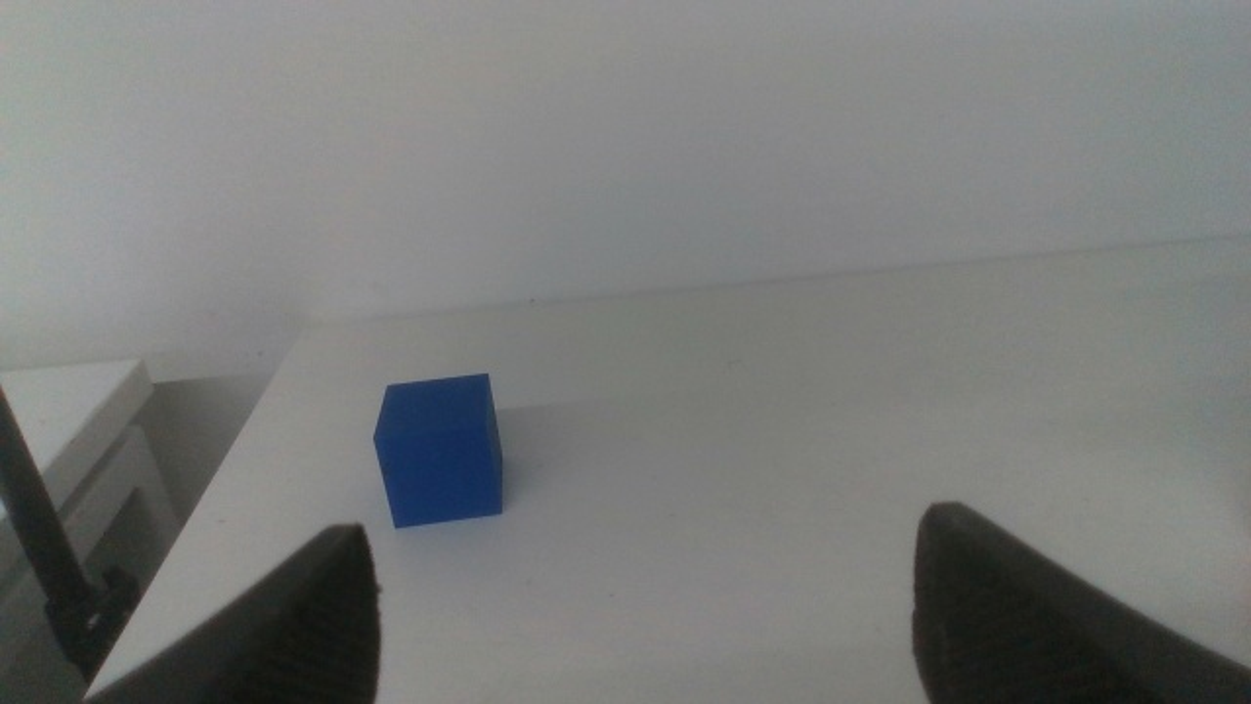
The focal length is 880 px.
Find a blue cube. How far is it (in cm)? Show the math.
Location: (436, 433)
Opposite edges: (428, 382), (447, 519)
Apparent size = sqrt((447 - 428)^2 + (519 - 382)^2) = 138 px
Actual size: about 6.7 cm
Distance from the camera = focal length * actual size / apparent size = 880 * 6.7 / 138 = 42.7 cm
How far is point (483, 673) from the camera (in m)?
0.334
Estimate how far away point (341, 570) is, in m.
0.105
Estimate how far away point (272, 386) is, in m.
0.569
